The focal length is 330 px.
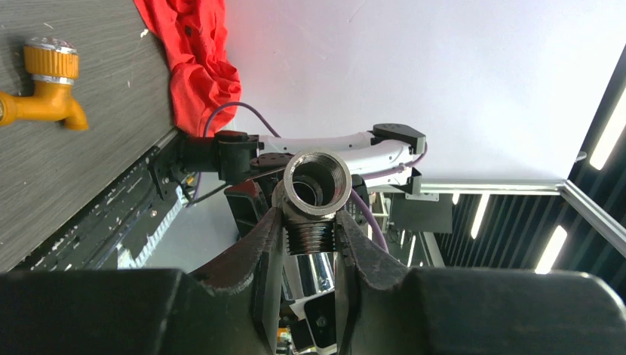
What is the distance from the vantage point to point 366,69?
77.4 centimetres

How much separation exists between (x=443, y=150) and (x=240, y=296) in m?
0.896

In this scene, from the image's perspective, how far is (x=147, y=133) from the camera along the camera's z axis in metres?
0.475

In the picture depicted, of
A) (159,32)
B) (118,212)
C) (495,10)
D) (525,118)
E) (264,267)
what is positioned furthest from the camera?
(525,118)

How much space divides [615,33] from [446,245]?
4.308 m

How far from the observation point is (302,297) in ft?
0.854

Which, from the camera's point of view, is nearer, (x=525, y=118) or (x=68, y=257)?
(x=68, y=257)

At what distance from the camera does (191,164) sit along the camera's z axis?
0.556 m

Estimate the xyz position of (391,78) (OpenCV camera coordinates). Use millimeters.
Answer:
(187, -238, 782)

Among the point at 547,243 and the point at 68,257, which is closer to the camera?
the point at 68,257

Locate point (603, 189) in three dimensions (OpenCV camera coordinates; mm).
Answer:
(1978, 84, 2208)

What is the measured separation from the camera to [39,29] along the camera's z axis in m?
0.296

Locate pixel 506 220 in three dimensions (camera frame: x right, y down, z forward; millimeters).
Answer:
(2058, 461, 3458)

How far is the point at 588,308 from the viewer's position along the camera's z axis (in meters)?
0.032

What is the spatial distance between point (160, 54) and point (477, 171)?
2.691 ft

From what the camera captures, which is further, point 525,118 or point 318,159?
point 525,118

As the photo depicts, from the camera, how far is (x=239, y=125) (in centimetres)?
86.9

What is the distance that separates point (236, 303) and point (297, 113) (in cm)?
80.7

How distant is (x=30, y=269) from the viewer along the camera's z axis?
29.0 centimetres

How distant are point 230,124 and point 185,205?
31.2 cm

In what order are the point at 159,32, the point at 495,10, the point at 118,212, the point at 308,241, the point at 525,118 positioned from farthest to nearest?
the point at 525,118, the point at 495,10, the point at 159,32, the point at 118,212, the point at 308,241

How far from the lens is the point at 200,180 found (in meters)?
0.664

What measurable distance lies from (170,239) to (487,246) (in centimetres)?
402.9
